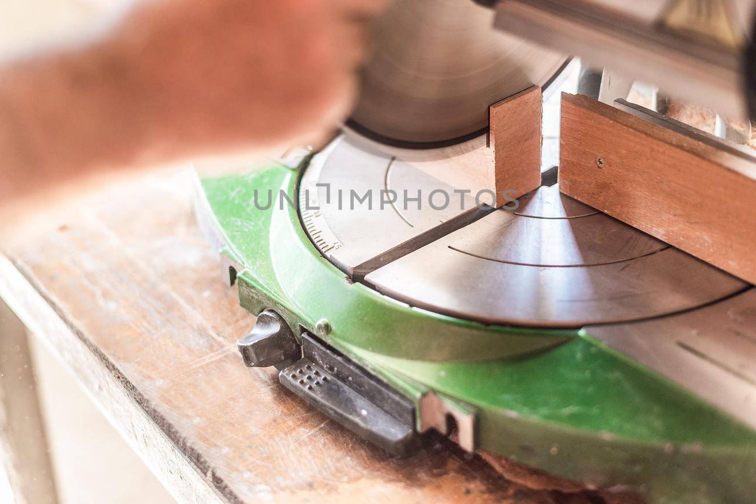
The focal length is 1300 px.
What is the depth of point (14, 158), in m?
0.91
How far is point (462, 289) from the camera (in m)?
1.15
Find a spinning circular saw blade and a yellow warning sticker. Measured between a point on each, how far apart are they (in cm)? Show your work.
Spinning circular saw blade: pixel (442, 69), depth ~ 110.5 cm
Yellow warning sticker: pixel (705, 7), depth ~ 89.4 cm
Offset across the image ~ 17.3 cm
Depth offset = 110.5 - 89.4 = 21.1 cm
Distance = sqrt(offset across the image**2 + depth offset**2) = sqrt(17.3**2 + 21.1**2) = 27.3 cm
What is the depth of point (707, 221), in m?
1.15
